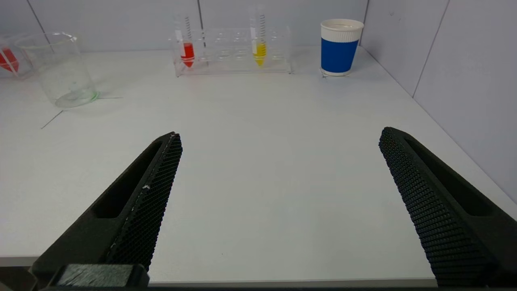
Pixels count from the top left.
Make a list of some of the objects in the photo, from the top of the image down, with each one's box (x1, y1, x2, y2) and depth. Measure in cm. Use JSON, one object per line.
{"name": "blue and white cup", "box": [321, 19, 364, 76], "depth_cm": 46.6}
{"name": "clear test tube rack", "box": [170, 27, 292, 77], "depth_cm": 62.0}
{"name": "clear glass beaker", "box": [15, 32, 99, 108], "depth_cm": 42.3}

